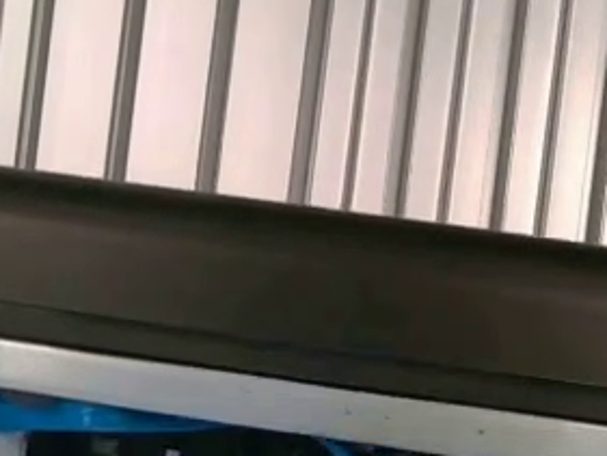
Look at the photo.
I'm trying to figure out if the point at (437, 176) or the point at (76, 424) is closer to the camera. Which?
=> For the point at (437, 176) versus the point at (76, 424), closer to the camera is the point at (76, 424).
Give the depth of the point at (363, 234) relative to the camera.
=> The estimated depth of the point at (363, 234) from the camera is 18.5 cm.
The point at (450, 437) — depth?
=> From where the picture was taken, the point at (450, 437) is about 17.4 cm away.
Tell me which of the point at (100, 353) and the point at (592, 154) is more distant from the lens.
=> Comparing how far the point at (100, 353) and the point at (592, 154) are from the camera, the farther is the point at (592, 154).
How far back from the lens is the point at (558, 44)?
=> The point at (558, 44) sits 36.1 cm from the camera.
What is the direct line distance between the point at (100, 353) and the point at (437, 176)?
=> The estimated distance from the point at (437, 176) to the point at (100, 353) is 20.7 cm.
